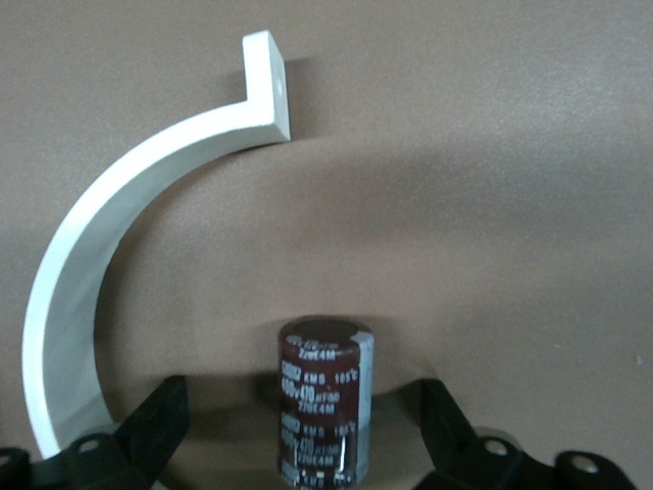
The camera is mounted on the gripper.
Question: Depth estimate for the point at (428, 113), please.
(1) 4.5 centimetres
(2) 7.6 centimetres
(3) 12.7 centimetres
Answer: (3) 12.7 centimetres

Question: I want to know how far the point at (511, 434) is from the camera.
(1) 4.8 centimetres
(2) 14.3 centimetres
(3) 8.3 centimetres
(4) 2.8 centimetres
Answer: (2) 14.3 centimetres

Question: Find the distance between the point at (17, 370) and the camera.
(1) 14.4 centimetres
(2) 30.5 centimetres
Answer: (1) 14.4 centimetres

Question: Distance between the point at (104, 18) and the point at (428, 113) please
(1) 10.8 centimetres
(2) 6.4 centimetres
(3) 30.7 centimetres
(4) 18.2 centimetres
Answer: (1) 10.8 centimetres

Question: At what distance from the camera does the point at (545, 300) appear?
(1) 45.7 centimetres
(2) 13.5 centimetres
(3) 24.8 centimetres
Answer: (2) 13.5 centimetres

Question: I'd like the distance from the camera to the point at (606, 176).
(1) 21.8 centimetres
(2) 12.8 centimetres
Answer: (2) 12.8 centimetres

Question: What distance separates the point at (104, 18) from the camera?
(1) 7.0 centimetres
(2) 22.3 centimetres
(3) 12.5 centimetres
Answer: (3) 12.5 centimetres

